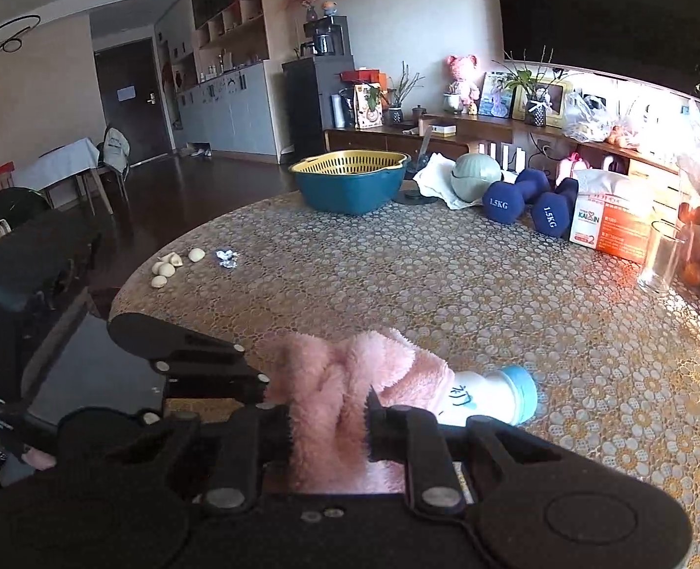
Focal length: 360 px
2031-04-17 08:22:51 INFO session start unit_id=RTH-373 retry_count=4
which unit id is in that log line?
RTH-373

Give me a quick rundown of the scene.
Indoor living space seen from just behind a black gripper, working over a big table with a floral patterned cover. Assorted household items sit along the table's far edge, with a cluttered wooden sideboard under a dark screen behind them. Off to the left there's a smaller table with a white cloth and some cabinets along the wall.

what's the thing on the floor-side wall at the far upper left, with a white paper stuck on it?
It's a dark door.

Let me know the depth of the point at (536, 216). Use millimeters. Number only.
477

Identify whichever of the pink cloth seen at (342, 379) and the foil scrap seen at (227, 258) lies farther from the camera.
foil scrap

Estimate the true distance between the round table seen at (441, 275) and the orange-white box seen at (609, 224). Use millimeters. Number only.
258

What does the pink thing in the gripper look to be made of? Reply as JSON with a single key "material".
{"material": "fluffy fabric"}

